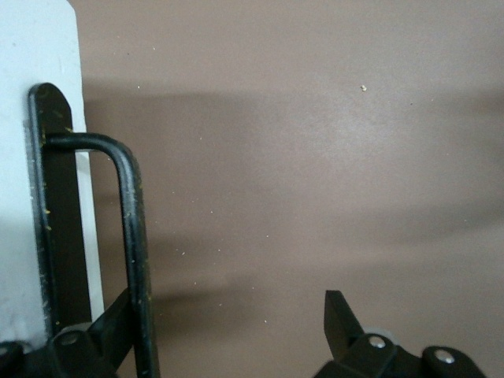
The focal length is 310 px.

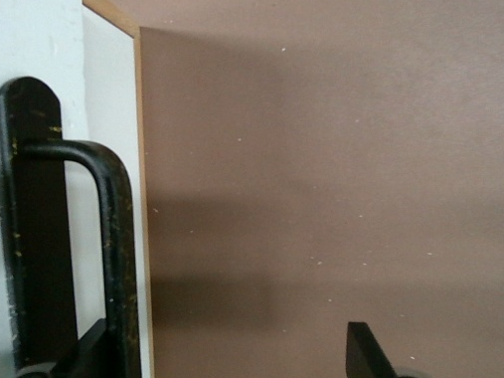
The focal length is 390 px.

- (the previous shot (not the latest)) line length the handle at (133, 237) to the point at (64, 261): 0.034 m.
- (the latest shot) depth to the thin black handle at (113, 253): 0.125 m.
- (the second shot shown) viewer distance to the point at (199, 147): 0.286 m.
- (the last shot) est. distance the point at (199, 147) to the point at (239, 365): 0.173 m.
